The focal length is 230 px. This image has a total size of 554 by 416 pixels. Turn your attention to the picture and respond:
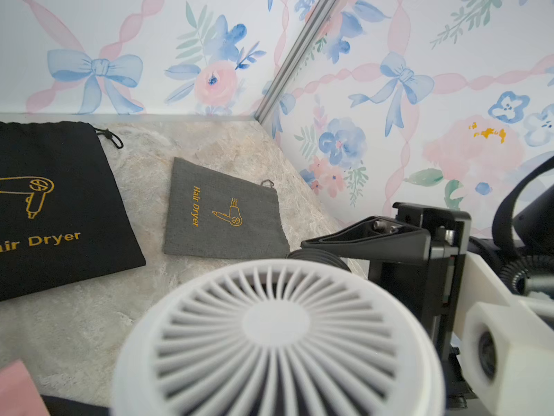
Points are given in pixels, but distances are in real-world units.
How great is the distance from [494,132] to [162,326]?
28.14 inches

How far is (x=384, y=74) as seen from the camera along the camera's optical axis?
24.12 inches

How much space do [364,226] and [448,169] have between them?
557 mm

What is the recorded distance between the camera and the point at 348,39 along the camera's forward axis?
0.640 metres

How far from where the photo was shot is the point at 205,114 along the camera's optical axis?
66.9 centimetres

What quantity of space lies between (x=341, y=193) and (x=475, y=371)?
70.7cm

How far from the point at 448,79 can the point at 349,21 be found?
29.1cm

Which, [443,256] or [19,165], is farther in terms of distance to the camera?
[19,165]

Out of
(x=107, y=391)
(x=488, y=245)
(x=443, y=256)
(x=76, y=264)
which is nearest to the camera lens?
(x=443, y=256)

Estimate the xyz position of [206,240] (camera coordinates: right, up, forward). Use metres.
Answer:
(-0.129, -0.055, 0.424)

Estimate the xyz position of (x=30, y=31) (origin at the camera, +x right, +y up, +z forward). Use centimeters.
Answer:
(-33.4, 22.4, 32.0)

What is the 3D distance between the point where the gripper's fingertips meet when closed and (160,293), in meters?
0.298

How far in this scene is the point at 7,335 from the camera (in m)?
0.231

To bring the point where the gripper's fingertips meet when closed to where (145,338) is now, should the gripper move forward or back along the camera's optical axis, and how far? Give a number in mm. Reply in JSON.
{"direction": "back", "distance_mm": 35}

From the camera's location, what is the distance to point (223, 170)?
56.0 cm

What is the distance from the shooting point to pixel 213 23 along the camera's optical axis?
48.7cm

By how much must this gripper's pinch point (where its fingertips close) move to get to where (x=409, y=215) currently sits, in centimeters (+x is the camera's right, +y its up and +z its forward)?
(9.4, 4.7, 7.1)

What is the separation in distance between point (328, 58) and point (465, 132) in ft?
1.333

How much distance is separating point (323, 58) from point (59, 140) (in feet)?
2.157

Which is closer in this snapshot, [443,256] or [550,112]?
[443,256]

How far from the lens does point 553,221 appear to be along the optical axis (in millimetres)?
138

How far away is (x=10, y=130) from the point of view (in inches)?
12.77

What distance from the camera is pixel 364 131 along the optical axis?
681mm

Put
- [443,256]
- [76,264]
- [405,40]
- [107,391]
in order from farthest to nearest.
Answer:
[405,40]
[76,264]
[107,391]
[443,256]

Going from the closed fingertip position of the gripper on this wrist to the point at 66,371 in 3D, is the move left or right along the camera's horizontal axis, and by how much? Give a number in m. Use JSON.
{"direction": "left", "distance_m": 0.220}

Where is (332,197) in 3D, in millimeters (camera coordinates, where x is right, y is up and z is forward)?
(190, 34, 799)

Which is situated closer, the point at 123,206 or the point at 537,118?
the point at 123,206
